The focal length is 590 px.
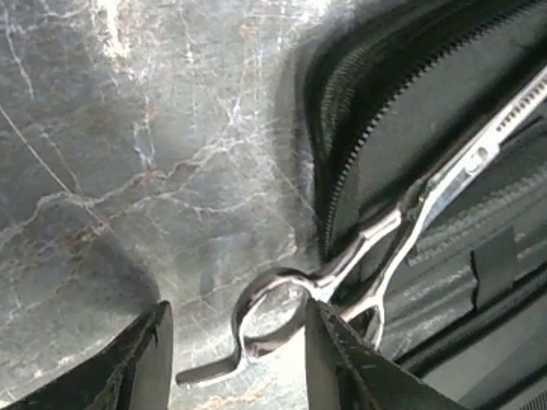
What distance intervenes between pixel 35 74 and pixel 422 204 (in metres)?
0.104

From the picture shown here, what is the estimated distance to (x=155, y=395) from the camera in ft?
0.354

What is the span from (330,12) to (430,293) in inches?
4.23

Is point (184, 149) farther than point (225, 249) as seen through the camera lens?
No

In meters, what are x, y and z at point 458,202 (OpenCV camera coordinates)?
(0.055, -0.001, 0.178)

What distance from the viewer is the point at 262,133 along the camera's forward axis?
14.0 cm

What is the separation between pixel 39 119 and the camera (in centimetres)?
11.1

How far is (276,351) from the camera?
186mm

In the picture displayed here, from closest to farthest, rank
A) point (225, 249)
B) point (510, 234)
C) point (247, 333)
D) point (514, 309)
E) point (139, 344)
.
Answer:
1. point (139, 344)
2. point (225, 249)
3. point (247, 333)
4. point (510, 234)
5. point (514, 309)

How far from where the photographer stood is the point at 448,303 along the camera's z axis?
21.2cm

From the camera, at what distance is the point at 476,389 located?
23.1cm

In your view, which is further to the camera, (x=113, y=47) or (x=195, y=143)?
(x=195, y=143)

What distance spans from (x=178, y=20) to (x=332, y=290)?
84 mm

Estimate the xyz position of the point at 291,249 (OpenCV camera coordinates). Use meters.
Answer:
(0.005, 0.013, 0.166)

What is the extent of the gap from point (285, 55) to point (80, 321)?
0.258 ft

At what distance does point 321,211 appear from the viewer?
16.4 centimetres

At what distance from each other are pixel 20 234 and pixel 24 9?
0.148 feet

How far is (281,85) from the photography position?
136mm

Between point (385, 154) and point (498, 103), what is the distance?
0.125ft

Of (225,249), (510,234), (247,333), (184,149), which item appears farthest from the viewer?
(510,234)

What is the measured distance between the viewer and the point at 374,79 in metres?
0.140

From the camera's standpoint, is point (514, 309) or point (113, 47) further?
point (514, 309)

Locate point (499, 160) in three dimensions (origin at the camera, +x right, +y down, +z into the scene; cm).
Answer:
(6.8, -1.3, 18.3)
